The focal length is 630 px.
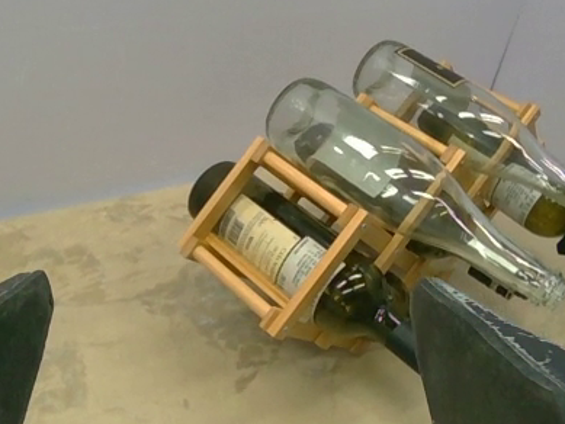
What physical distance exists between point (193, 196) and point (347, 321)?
204mm

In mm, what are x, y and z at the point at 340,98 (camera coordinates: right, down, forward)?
(55, -109, 596)

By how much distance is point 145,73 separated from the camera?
76.3 centimetres

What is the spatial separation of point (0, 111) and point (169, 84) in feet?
0.67

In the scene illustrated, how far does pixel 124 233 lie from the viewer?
79.3 cm

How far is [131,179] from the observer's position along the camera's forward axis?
850 mm

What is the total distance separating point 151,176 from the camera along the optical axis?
0.86m

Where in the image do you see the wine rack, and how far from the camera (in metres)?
[276, 253], 0.549 metres

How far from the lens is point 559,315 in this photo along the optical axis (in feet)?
2.60

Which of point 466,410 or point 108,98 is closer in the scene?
point 466,410

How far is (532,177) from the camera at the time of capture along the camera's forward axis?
0.61m

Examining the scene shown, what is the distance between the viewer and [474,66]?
1.04 meters

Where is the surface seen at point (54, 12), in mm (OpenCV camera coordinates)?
(-250, -218, 666)

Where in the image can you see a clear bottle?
(392, 182)

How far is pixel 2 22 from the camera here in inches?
25.42

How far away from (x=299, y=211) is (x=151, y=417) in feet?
0.81

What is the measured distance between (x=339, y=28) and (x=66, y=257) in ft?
1.55

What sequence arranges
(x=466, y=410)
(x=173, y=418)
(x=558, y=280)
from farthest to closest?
(x=173, y=418) > (x=558, y=280) > (x=466, y=410)

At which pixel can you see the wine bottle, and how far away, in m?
[472, 141], 0.619 m

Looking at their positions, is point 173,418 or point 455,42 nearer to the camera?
point 173,418
